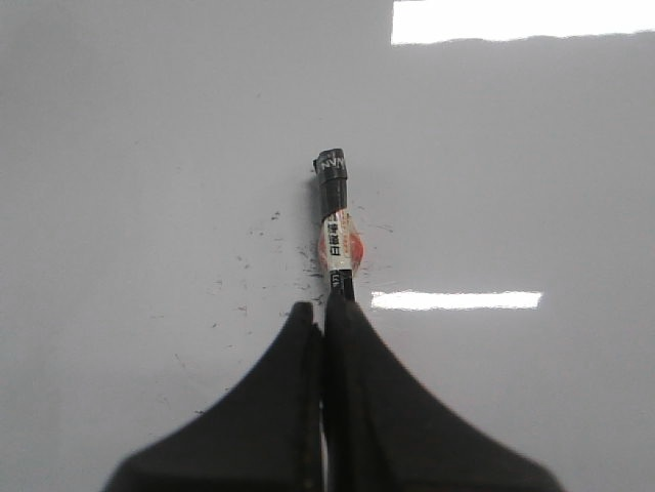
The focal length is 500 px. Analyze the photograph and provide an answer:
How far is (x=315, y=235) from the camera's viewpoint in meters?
0.344

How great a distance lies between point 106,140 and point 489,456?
1.167ft

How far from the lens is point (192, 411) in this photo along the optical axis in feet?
1.056

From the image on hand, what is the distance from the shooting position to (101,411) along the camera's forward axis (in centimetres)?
32.3

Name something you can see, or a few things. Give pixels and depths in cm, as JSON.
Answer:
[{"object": "whiteboard", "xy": [123, 154], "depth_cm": 35.6}, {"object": "black marker", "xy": [337, 220], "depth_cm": 32.0}]

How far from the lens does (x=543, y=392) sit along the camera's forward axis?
322mm

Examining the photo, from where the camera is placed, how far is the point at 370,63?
0.367 metres

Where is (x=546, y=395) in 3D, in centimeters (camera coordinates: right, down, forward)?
(13.8, 10.9, 32.2)

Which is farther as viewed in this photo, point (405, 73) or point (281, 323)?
point (405, 73)

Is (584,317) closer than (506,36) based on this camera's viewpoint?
Yes

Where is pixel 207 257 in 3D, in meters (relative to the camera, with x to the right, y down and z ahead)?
(-0.082, 0.023, 0.342)

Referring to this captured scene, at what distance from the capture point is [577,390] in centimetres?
32.2

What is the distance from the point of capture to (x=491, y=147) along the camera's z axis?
1.163 ft

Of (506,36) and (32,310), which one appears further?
(506,36)

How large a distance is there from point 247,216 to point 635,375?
0.273m

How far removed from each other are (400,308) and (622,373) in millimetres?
146

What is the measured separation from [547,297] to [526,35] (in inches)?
7.47

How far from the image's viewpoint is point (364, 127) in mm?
358
